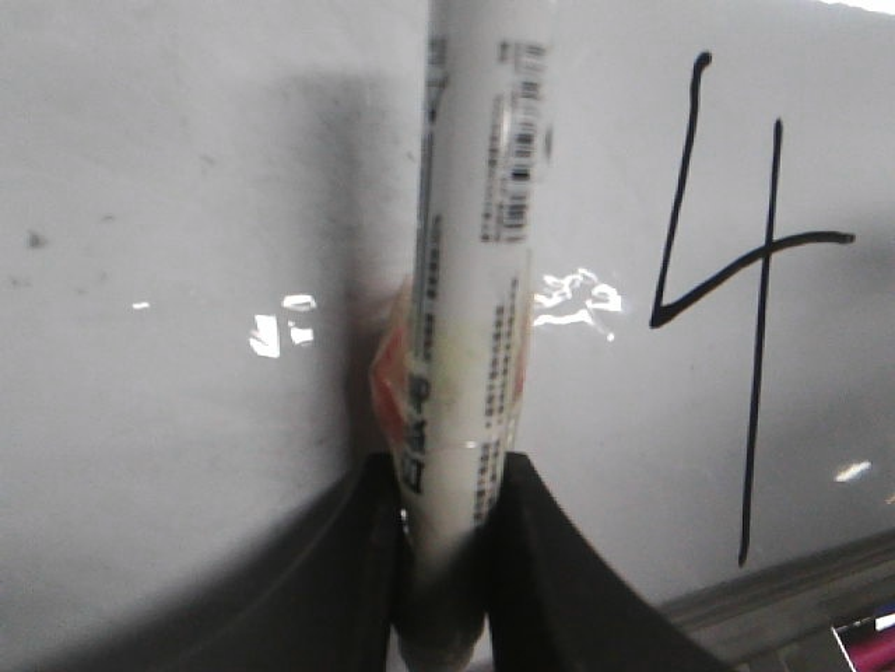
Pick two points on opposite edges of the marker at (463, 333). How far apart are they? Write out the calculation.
Physical span ≈ 1.7 cm
Opposite edges: (407, 329), (524, 339)
Span in pixels = √((524 − 407)² + (339 − 329)²) = 117 px
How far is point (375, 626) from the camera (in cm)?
7.0
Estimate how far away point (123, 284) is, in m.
0.106
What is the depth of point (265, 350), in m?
0.117
